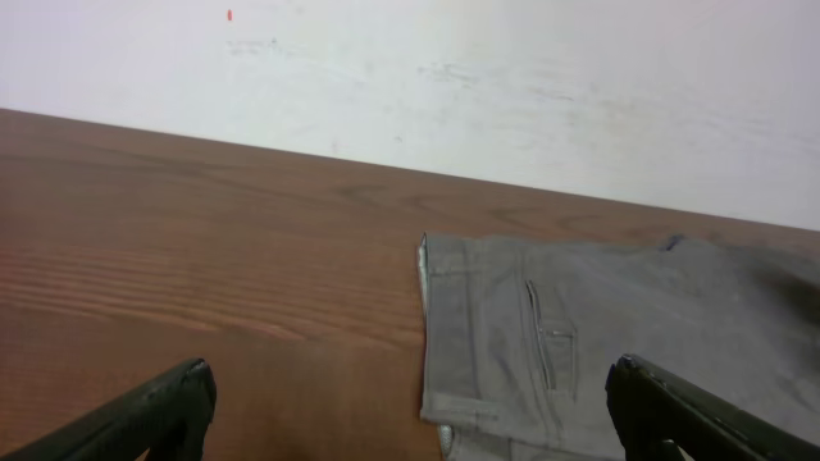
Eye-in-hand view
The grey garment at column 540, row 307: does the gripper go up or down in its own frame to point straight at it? Down.
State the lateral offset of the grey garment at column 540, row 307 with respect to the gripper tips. 4.8 inches right.
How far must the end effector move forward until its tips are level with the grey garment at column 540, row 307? 10.0 inches.
